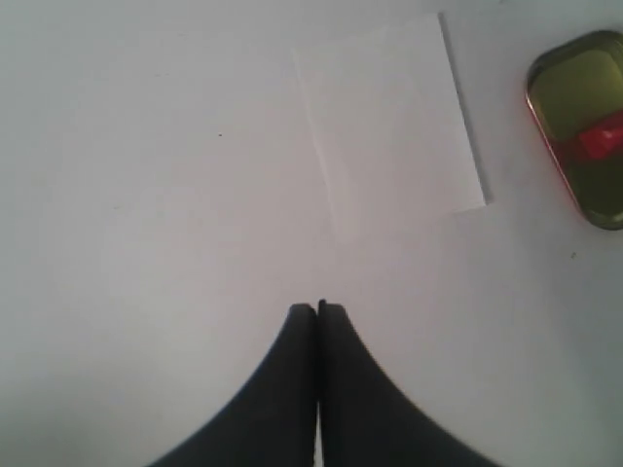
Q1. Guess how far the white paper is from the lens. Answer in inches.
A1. 13.4 inches.

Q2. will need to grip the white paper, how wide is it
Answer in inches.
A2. 4.1 inches.

